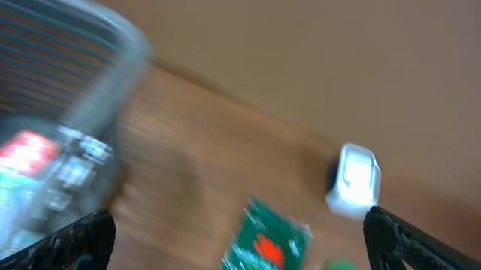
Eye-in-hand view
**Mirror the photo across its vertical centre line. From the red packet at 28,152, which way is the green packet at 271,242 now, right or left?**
left

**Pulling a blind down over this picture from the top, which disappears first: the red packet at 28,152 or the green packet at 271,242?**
the red packet

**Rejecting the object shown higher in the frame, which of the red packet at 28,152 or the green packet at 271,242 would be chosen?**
the green packet

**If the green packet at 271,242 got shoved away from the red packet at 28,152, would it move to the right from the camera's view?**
yes

